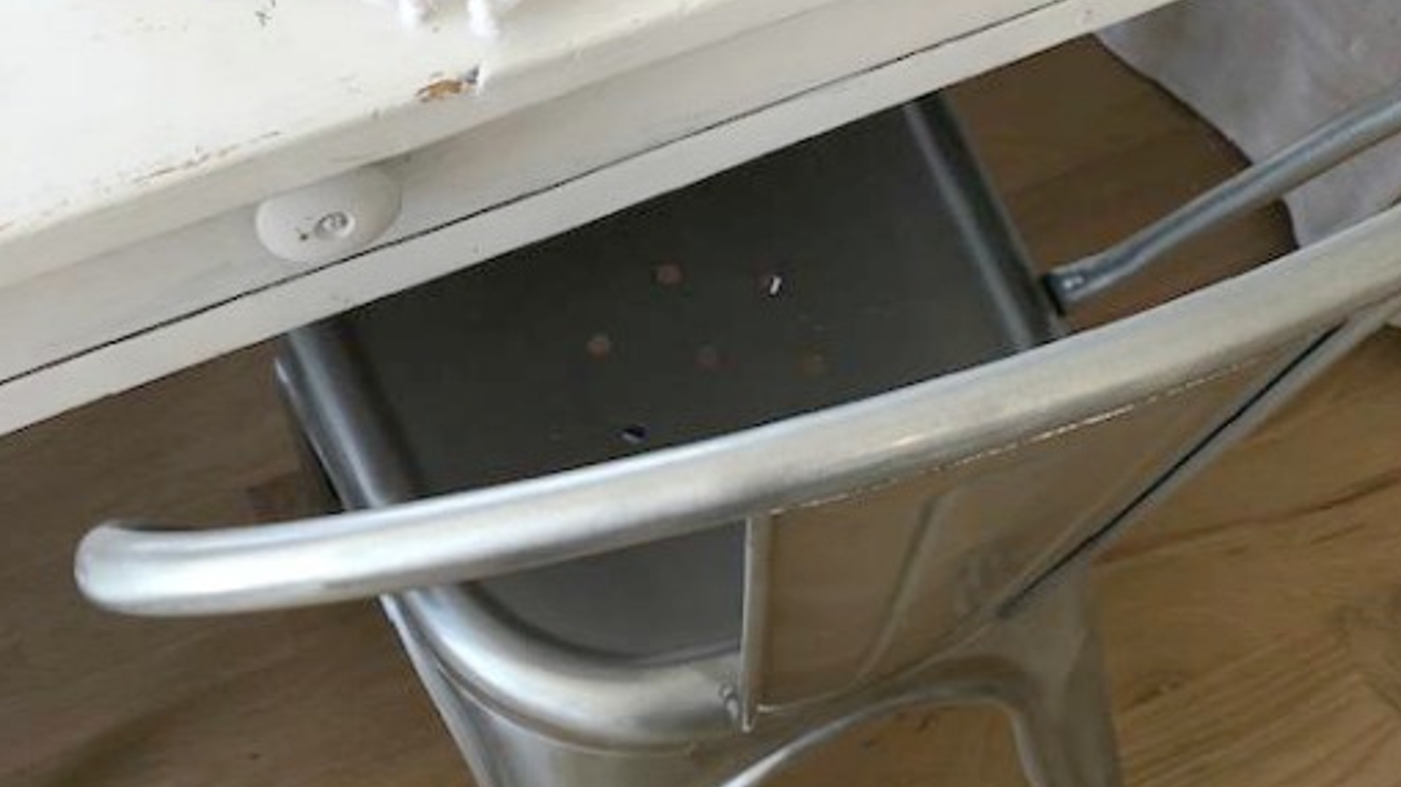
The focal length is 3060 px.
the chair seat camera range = 1.37 m
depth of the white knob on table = 1.07 m
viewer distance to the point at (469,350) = 1.35 m
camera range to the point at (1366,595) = 1.82 m
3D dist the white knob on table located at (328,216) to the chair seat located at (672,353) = 0.32 m
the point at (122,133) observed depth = 1.02 m
